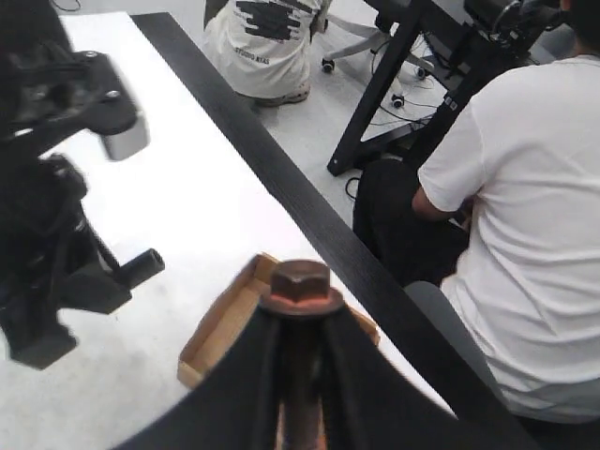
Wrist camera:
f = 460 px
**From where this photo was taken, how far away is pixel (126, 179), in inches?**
22.5

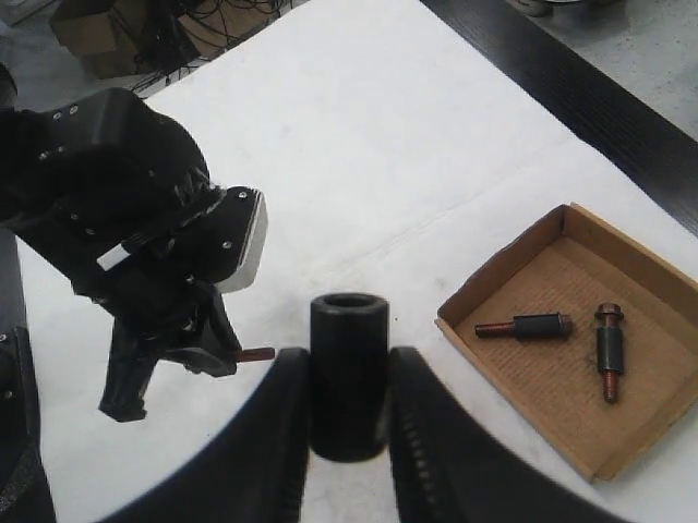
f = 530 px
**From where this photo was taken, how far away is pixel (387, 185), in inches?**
22.0

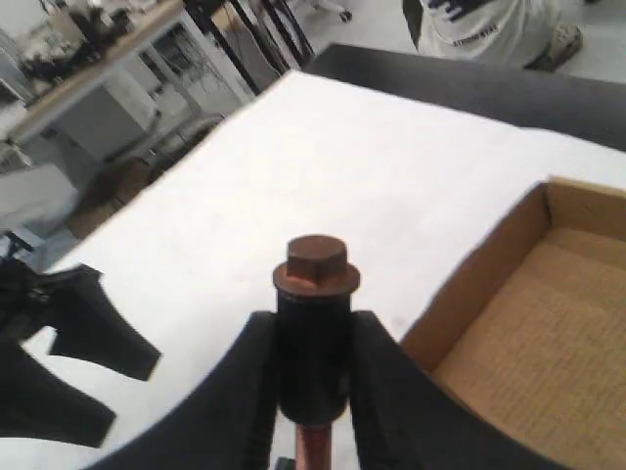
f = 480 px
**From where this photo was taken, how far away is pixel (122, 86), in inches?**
115.6

